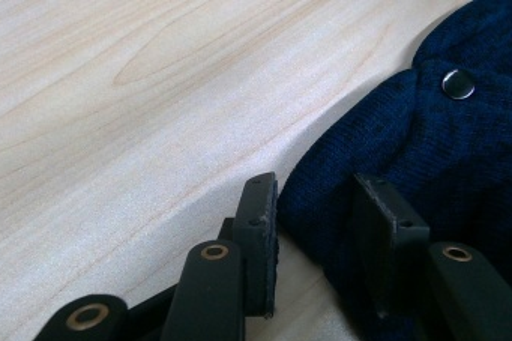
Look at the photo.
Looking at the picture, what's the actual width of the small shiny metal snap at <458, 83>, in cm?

1.0 cm

